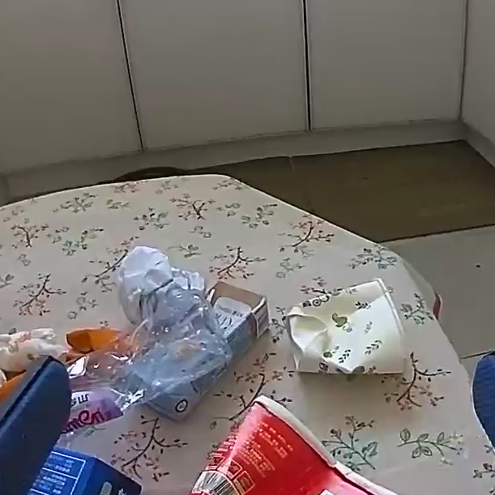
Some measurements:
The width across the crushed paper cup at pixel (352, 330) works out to 0.081 metres.
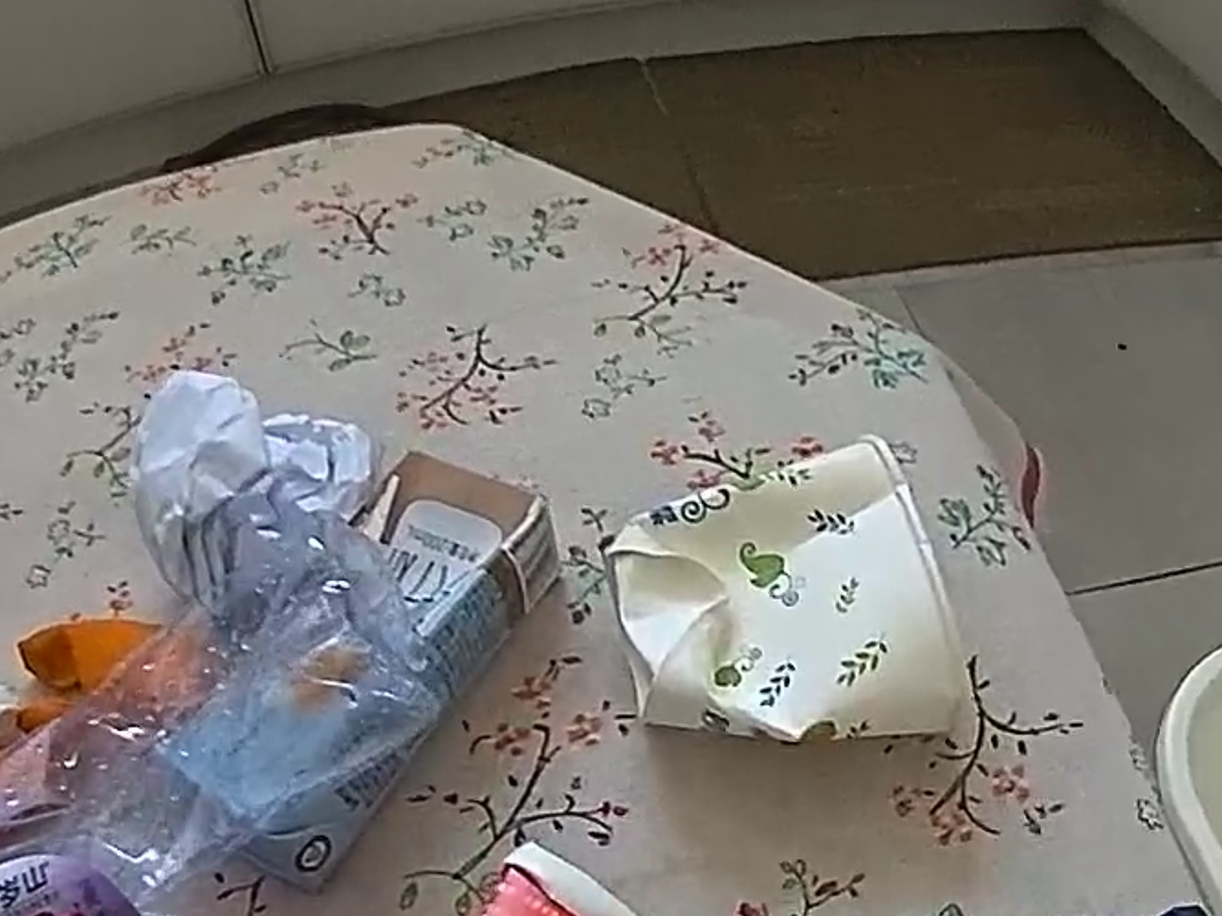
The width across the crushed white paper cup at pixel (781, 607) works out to 0.079 metres.
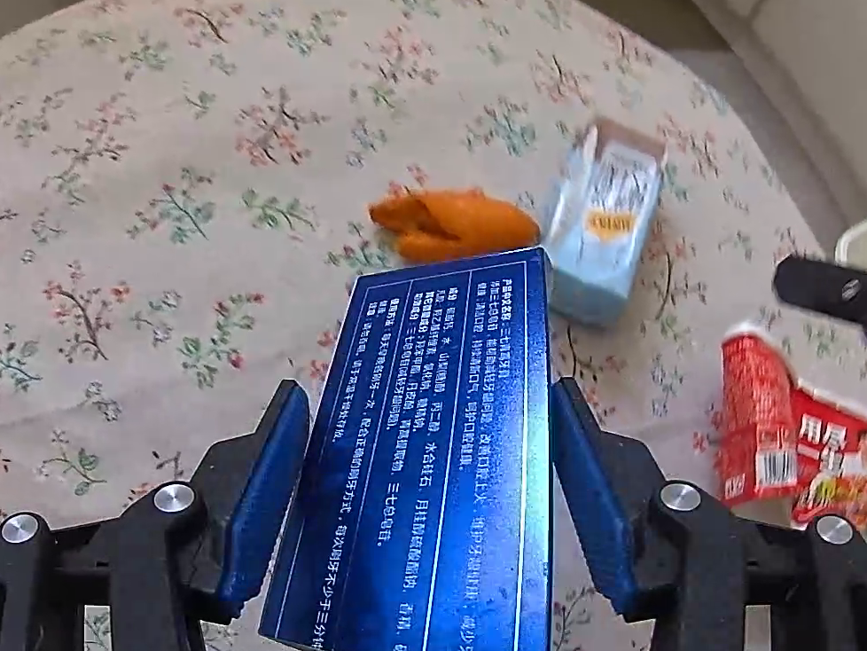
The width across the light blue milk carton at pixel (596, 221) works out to 0.055 metres.
